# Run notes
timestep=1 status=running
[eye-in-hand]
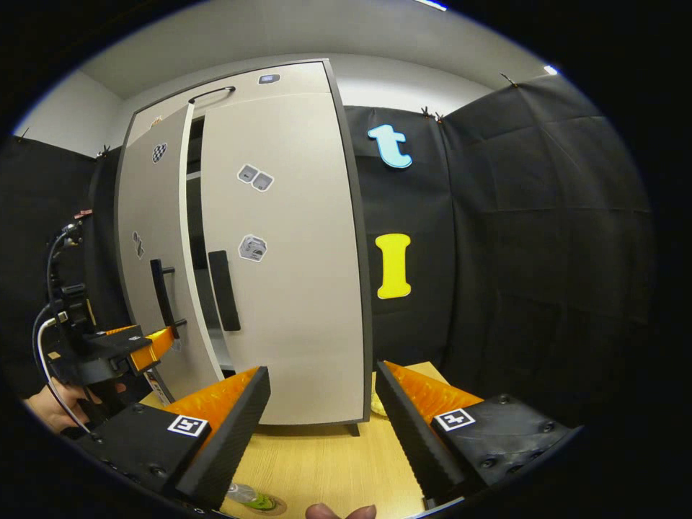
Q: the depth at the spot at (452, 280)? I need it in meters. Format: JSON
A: {"value_m": 1.117}
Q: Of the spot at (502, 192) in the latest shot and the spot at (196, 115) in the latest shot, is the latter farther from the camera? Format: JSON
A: {"value": false}
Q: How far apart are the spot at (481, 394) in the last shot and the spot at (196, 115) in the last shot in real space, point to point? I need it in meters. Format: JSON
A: {"value_m": 1.615}
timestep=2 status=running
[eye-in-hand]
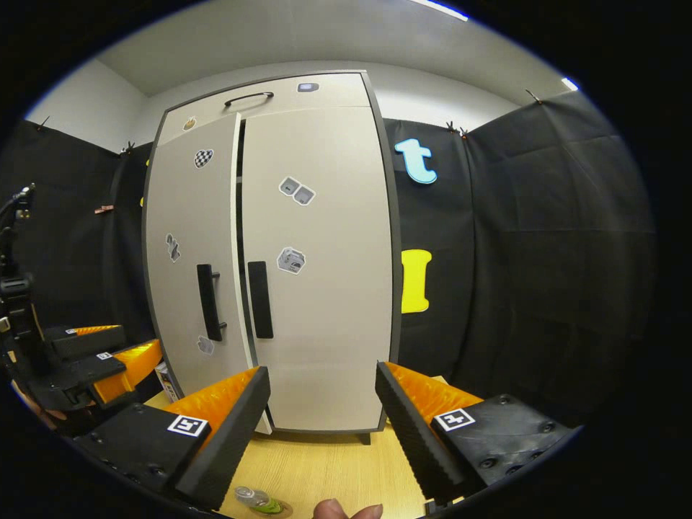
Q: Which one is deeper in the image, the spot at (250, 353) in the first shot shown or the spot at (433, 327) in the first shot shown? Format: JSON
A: {"value": "spot at (433, 327) in the first shot shown"}
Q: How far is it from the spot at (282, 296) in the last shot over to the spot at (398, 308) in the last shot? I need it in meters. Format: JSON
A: {"value_m": 0.203}
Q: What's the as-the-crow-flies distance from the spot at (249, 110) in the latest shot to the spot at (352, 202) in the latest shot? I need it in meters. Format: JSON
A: {"value_m": 0.340}
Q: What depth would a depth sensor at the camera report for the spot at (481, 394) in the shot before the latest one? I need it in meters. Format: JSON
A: {"value_m": 0.840}
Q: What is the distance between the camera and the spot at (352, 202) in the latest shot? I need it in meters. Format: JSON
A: {"value_m": 0.377}
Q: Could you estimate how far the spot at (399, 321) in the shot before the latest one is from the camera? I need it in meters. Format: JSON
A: {"value_m": 1.090}
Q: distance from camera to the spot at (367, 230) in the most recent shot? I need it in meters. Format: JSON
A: {"value_m": 0.382}
